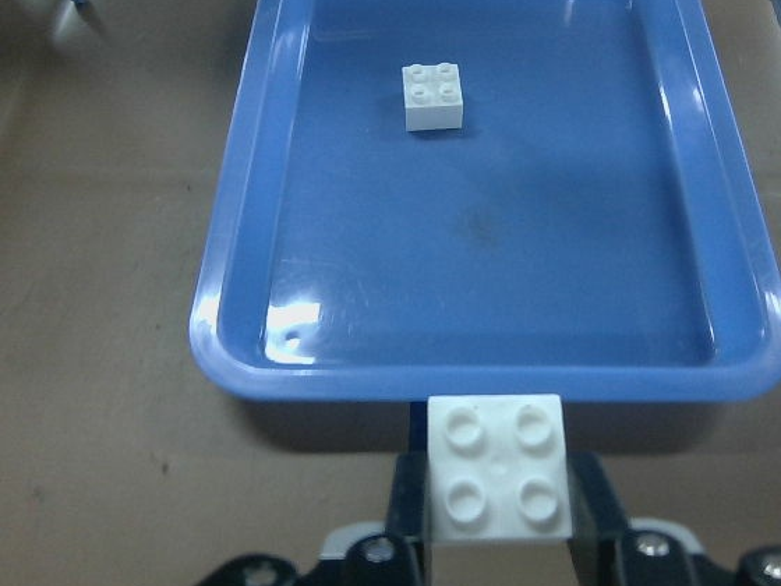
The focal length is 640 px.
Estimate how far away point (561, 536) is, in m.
0.131
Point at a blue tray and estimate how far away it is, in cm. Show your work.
Location: (568, 244)
Edges: (223, 163), (745, 163)
Size in the image = 745 - 223 = 522 px
True size ≈ 26.4 cm
Distance = focal length × true size / size in the image = 640 × 26.4 / 522 = 32.4 cm
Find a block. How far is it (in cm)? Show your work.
Location: (497, 454)
Edges: (497, 395), (501, 540)
Size in the image = √((501 - 497)² + (540 - 395)²) = 145 px
True size ≈ 3.1 cm
Distance = focal length × true size / size in the image = 640 × 3.1 / 145 = 13.7 cm
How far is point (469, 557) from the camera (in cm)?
26.2
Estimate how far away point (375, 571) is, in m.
0.106
